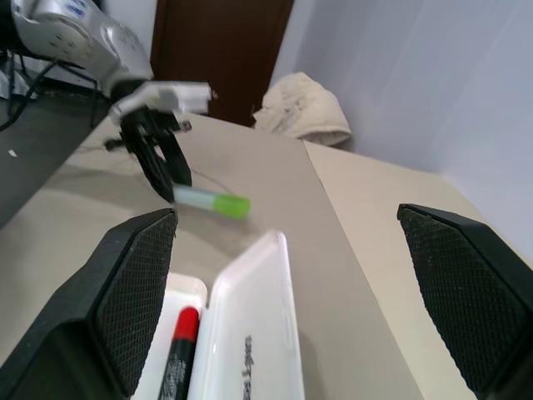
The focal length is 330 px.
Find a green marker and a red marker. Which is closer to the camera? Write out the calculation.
Green marker: pixel (230, 206), depth ≈ 36.4 cm
Red marker: pixel (175, 387), depth ≈ 21.0 cm
Depths: 21.0 < 36.4
Closer: red marker
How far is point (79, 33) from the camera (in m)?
0.302
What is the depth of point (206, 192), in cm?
36.9
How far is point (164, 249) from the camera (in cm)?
9.1
